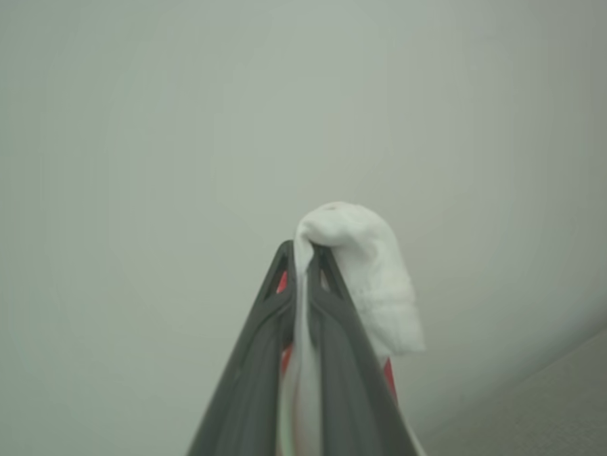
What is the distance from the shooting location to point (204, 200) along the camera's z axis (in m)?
0.49

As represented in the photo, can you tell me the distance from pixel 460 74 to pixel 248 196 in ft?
1.35

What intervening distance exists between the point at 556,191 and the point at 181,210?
0.68 m

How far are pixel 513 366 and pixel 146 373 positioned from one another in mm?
670

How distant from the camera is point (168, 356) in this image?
19.28 inches

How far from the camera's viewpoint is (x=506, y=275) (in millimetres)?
604

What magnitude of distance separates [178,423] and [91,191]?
1.251ft

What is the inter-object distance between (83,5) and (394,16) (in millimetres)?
454

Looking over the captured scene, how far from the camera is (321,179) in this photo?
523 mm

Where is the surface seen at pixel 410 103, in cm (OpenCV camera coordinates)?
(17.6, -20.4, 54.5)

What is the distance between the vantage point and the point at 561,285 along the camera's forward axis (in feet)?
2.07

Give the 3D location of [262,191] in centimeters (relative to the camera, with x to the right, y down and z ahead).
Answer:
(-6.2, -5.6, 50.6)

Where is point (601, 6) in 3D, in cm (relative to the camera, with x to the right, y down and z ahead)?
(56.6, -42.2, 60.5)

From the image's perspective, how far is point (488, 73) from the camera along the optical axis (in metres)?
0.57

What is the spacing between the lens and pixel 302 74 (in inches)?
19.99

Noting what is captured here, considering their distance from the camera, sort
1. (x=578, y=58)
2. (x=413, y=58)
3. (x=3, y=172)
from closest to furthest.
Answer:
1. (x=3, y=172)
2. (x=413, y=58)
3. (x=578, y=58)

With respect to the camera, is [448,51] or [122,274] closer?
[122,274]

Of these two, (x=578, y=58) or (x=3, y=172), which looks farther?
(x=578, y=58)

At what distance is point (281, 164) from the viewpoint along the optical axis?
0.51 meters

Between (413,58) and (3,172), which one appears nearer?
(3,172)

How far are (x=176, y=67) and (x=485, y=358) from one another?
72.6 cm

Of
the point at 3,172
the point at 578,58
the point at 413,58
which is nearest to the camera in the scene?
the point at 3,172

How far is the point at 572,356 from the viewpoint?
486mm
